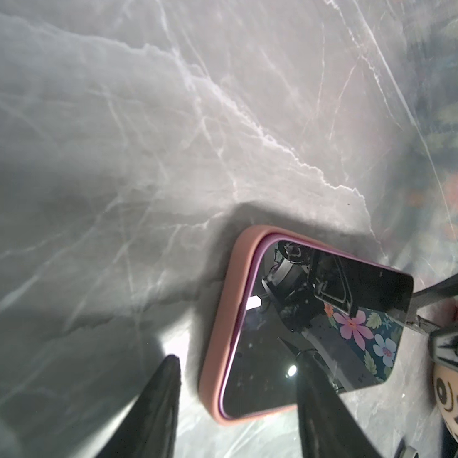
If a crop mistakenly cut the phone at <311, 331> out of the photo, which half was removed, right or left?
right

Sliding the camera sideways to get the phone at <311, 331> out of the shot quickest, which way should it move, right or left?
left

